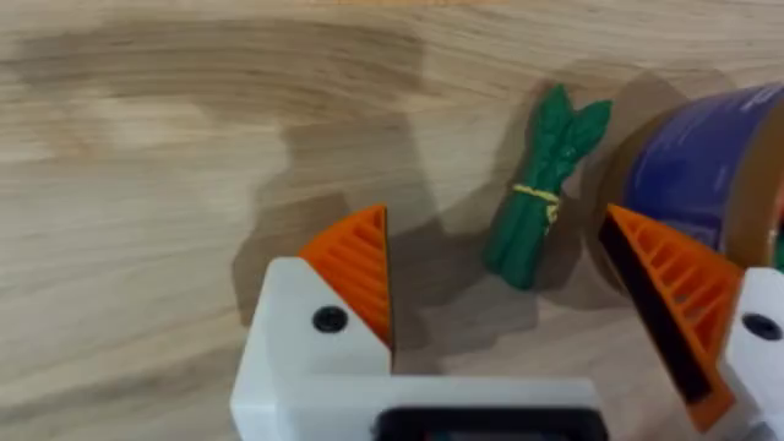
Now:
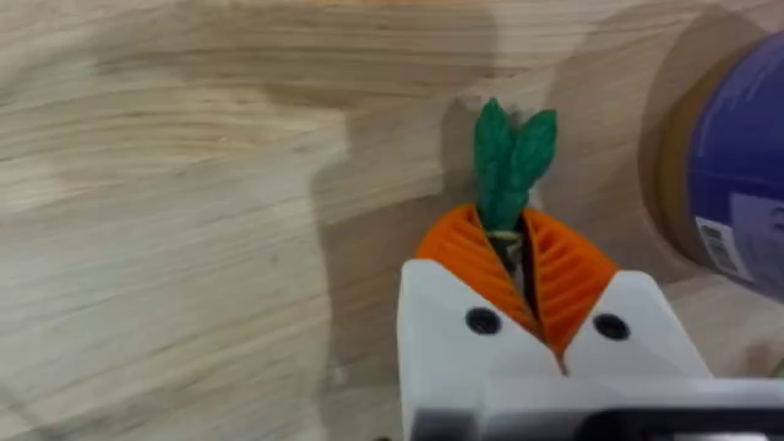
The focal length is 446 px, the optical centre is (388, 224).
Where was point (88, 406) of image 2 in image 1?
[161, 348]
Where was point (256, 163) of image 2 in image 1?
[353, 135]
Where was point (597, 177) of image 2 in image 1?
hidden
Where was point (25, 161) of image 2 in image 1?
[143, 99]
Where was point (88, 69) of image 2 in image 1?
[221, 23]
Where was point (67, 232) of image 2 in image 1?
[171, 174]
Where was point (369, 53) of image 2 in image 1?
[461, 52]
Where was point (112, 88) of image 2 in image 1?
[237, 45]
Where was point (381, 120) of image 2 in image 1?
[463, 113]
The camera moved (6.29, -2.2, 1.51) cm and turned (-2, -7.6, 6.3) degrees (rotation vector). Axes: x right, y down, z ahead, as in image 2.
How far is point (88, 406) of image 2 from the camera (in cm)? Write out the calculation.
In image 1: (161, 348)
Lens distortion: small
Corrected for the turn = (161, 348) rotated by (2, 7.6, -6.3) degrees = (246, 345)
Disparity in x = 246 - 88 = 158 px
Pixels from centre = 246 - 388 = -142 px
Depth = (focal length · move right - pixels from centre · move ahead) / disparity = (446 · 6.29 - (-142) · 1.51) / 158 = (2805.34 - (-214.42)) / 158 = 3019.76 / 158 = 19.1 cm
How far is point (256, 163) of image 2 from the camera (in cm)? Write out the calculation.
In image 1: (353, 135)
Lens distortion: small
Corrected for the turn = (353, 135) rotated by (2, 7.6, -6.3) degrees = (402, 120)
Disparity in x = 402 - 256 = 146 px
Pixels from centre = 402 - 388 = 14 px
Depth = (focal length · move right - pixels from centre · move ahead) / disparity = (446 · 6.29 - 14 · 1.51) / 146 = (2805.34 - 21.14) / 146 = 2784.2 / 146 = 19.1 cm
